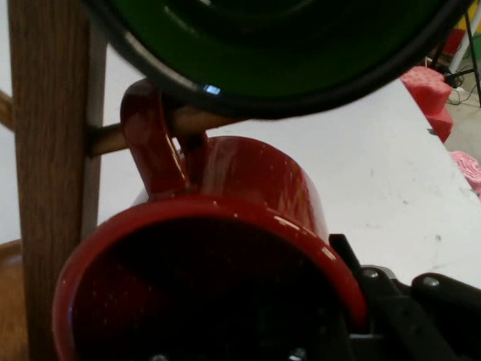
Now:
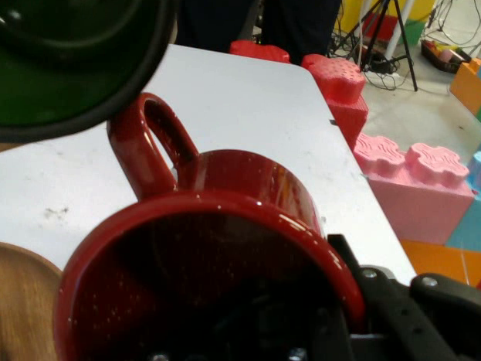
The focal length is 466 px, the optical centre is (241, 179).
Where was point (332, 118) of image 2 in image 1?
[430, 127]
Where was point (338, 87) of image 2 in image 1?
[422, 96]
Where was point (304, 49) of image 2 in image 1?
hidden
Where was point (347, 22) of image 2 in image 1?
hidden
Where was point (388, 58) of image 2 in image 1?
[453, 71]
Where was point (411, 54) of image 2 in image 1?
[478, 68]
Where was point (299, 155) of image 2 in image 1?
[401, 165]
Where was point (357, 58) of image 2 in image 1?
hidden
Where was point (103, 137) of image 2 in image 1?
hidden
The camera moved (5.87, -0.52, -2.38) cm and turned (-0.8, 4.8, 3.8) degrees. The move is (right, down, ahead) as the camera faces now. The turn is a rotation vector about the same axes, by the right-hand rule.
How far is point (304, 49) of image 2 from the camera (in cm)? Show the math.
In image 1: hidden, so can't triangulate
Depth by eye ≈ 104.3 cm
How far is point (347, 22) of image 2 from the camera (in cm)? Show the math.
In image 1: hidden, so can't triangulate
Depth by eye ≈ 281.5 cm
